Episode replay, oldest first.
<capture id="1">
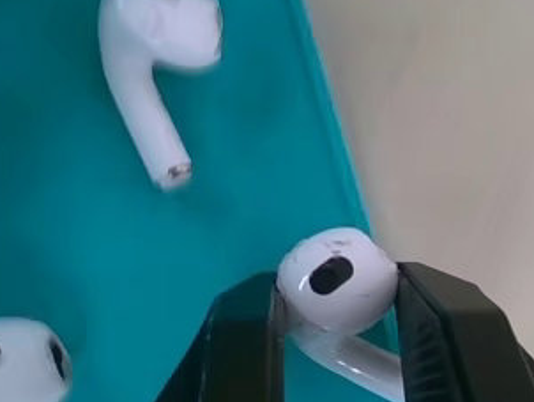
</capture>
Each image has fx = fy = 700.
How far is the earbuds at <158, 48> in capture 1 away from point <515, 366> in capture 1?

Roughly 10.2 cm

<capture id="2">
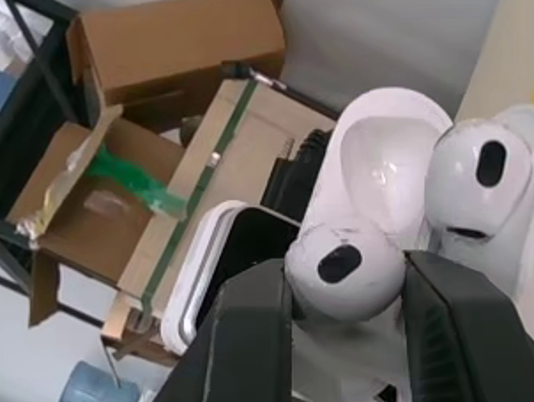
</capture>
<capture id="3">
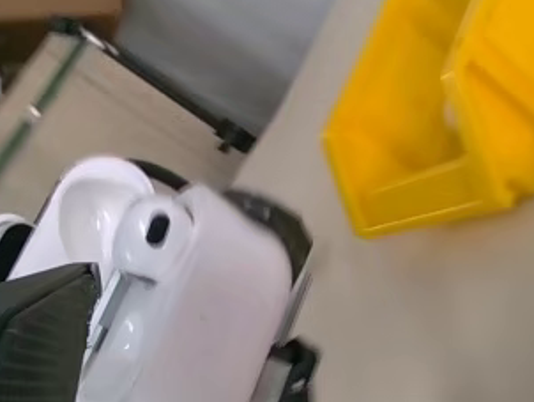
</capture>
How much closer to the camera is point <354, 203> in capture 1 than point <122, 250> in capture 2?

91.7 cm

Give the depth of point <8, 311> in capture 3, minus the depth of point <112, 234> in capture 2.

-99.9 cm

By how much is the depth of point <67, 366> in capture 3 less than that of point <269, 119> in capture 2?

101.2 cm

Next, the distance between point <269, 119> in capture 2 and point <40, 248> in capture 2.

Roughly 40.1 cm

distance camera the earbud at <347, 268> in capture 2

Roughly 9.3 cm

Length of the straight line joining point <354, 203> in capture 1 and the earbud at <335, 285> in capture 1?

Roughly 6.6 cm

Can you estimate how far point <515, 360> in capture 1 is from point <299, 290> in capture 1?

Roughly 3.3 cm

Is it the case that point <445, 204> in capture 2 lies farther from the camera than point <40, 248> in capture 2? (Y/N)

N

